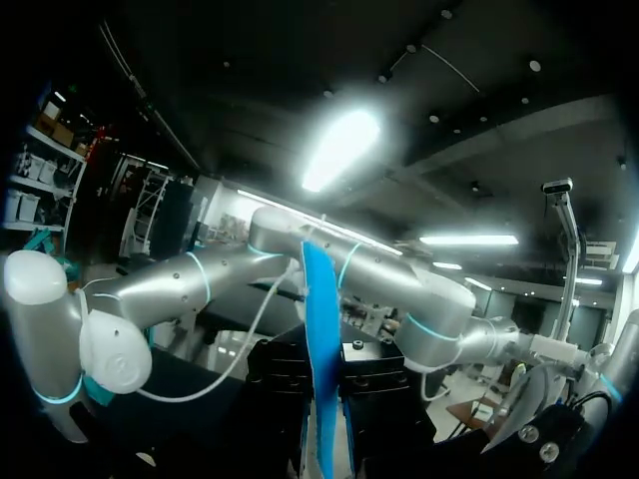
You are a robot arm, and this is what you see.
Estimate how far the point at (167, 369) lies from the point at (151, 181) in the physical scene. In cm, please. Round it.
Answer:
415
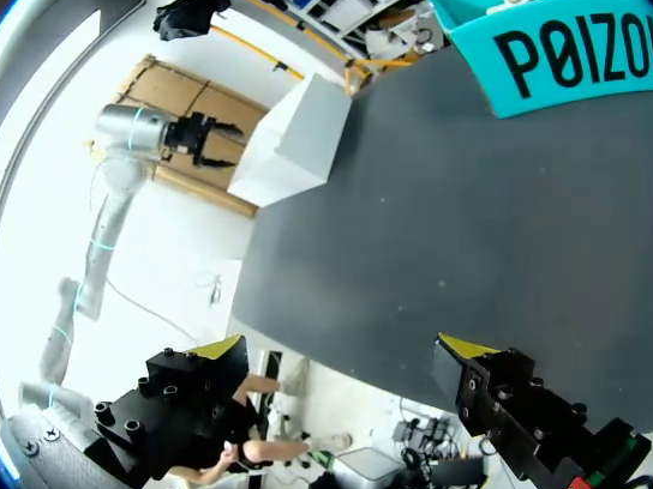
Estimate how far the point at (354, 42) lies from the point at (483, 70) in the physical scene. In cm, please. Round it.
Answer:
252
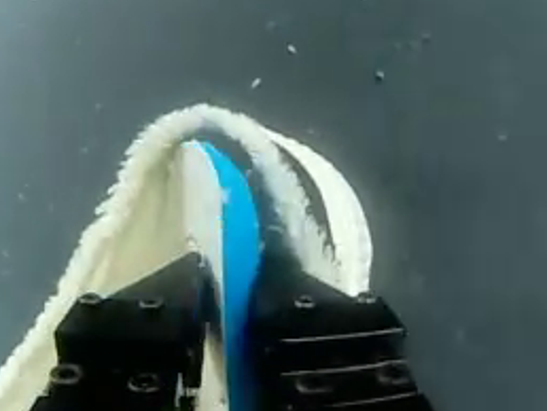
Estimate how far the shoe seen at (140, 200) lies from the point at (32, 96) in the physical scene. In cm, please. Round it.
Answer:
15
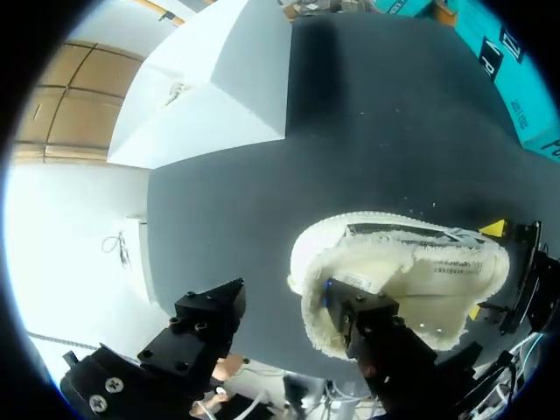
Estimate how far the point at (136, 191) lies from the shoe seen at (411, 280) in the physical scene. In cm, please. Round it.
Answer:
135
